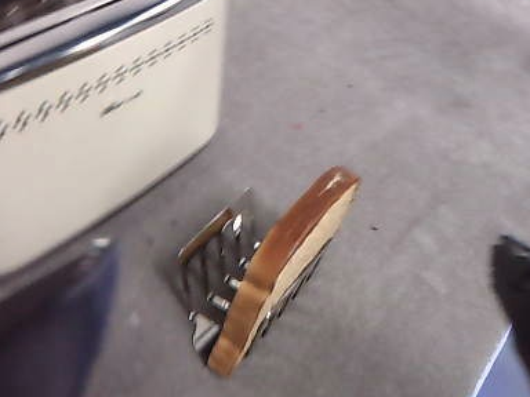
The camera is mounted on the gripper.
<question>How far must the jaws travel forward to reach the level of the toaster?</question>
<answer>The toaster is 233 mm ahead.</answer>
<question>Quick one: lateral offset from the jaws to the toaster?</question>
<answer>149 mm to the left to line up with the toaster.</answer>
